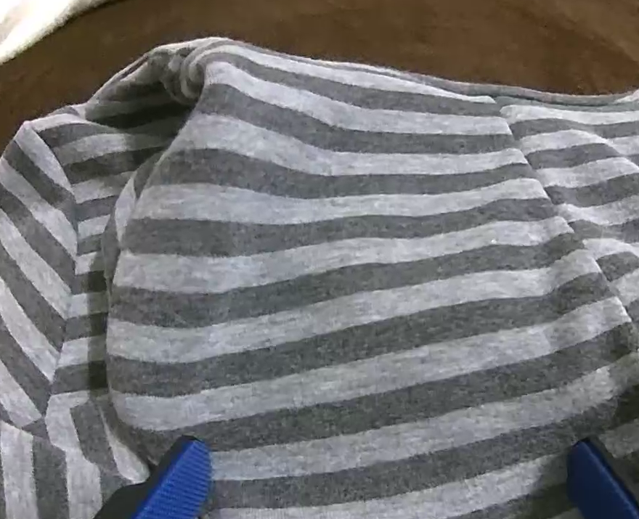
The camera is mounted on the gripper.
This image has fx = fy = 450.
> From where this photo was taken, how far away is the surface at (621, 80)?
Maybe 278 millimetres.
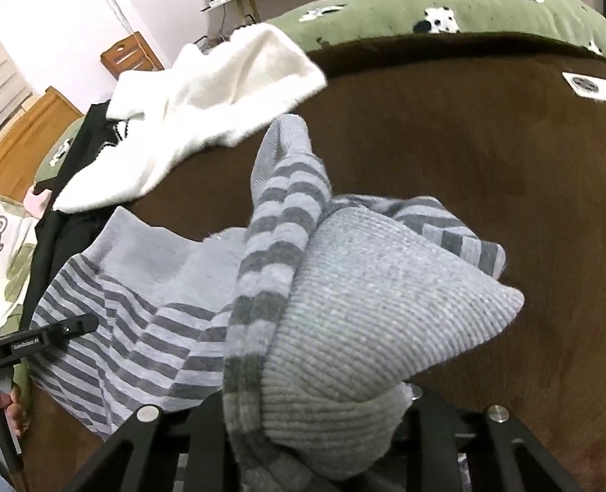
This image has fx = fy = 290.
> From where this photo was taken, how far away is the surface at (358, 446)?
Maybe 58 millimetres.
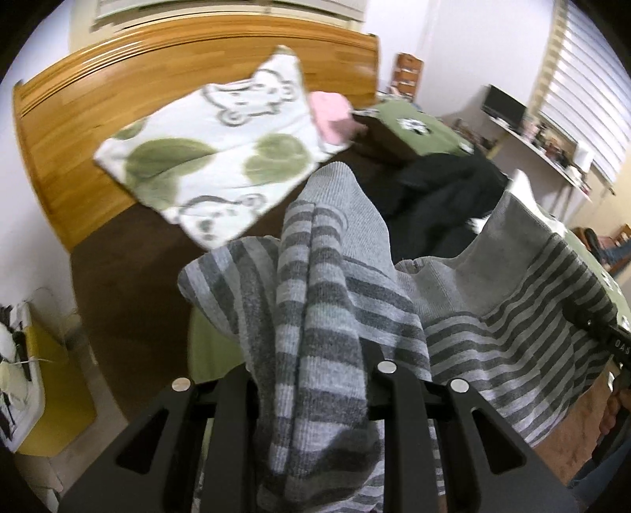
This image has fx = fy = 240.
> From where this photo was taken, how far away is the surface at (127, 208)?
Maybe 474 millimetres.
